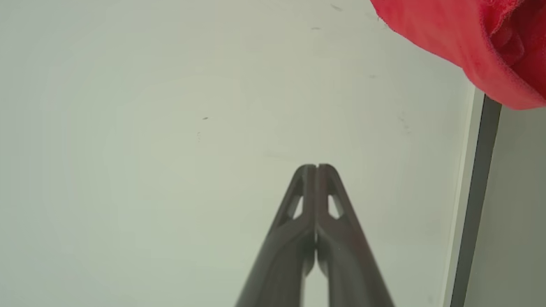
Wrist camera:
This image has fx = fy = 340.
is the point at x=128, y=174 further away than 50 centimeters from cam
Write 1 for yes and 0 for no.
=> 1
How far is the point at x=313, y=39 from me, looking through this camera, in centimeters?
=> It's 60.3 centimeters away.
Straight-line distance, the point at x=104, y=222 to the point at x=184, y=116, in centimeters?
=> About 28.6 centimeters.
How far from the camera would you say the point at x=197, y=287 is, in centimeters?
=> I'd say 82.2 centimeters.
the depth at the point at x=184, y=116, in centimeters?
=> About 66.6 centimeters from the camera.
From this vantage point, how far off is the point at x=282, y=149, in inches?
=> Somewhere near 27.0 inches.
